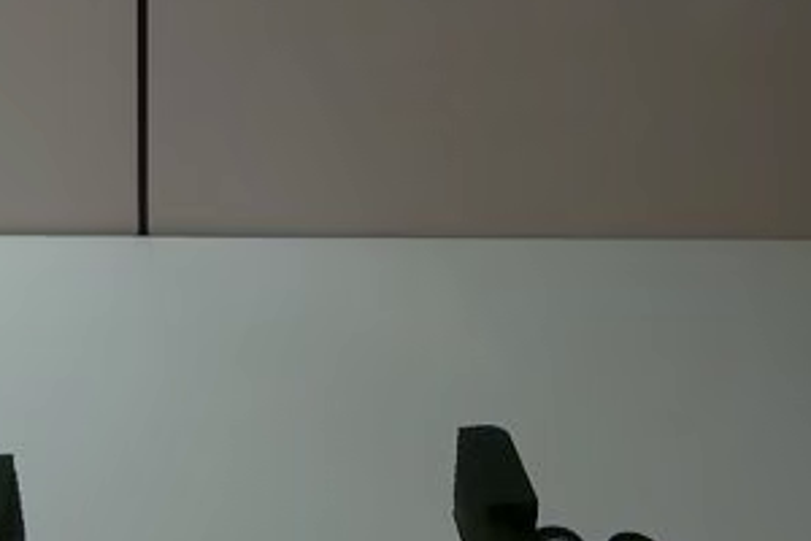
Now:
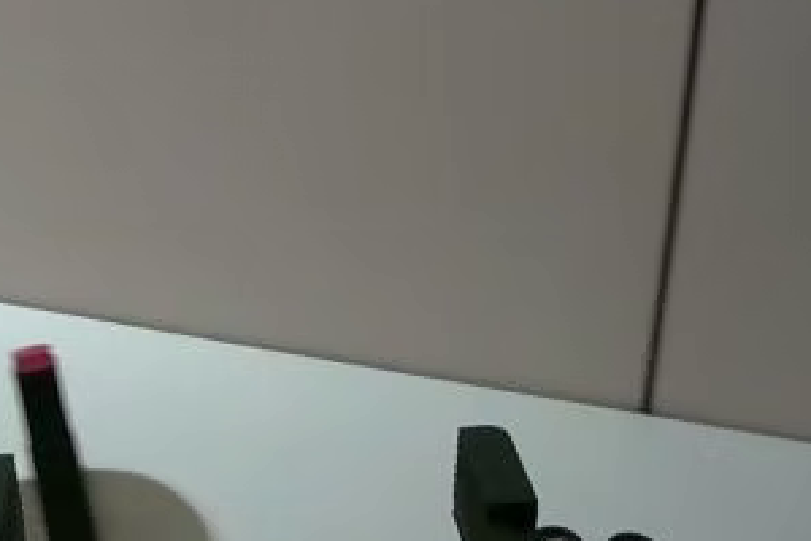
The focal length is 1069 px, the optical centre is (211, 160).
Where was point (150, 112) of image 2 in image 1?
out of view
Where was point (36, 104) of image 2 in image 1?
out of view
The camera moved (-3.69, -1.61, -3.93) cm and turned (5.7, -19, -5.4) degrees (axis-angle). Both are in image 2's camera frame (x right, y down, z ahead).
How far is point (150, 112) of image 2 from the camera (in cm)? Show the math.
In image 1: out of view, so can't triangulate
Depth by eye ≈ 53.3 cm
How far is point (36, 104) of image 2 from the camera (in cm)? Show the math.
In image 1: out of view, so can't triangulate
Depth by eye ≈ 55.3 cm
